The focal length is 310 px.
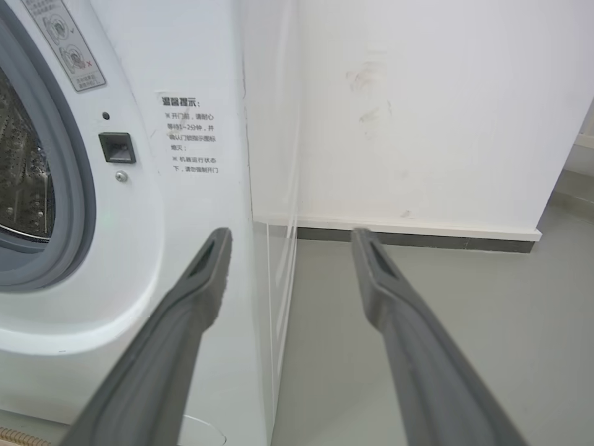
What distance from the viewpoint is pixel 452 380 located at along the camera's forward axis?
0.203 feet

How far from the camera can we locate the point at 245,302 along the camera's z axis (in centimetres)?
25.9

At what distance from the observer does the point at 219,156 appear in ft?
0.627

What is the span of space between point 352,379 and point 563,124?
0.746m

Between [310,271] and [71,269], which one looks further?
[310,271]

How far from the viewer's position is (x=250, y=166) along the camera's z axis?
20.0cm

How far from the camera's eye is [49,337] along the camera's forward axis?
0.343 meters

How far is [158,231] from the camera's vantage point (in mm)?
233

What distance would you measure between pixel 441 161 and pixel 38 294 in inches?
32.65

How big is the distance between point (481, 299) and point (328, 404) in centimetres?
46.6

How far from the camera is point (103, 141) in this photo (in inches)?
8.25

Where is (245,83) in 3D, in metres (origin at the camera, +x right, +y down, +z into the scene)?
(-0.030, -0.080, 0.173)

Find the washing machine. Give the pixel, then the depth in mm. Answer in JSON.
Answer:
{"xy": [164, 204], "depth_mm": 212}

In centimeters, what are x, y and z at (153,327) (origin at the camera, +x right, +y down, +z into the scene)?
(-3.4, 2.5, 7.1)

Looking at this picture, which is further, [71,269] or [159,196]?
[71,269]

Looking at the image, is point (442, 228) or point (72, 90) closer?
point (72, 90)

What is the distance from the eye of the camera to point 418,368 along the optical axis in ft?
0.219

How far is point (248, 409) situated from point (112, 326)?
18.3 centimetres
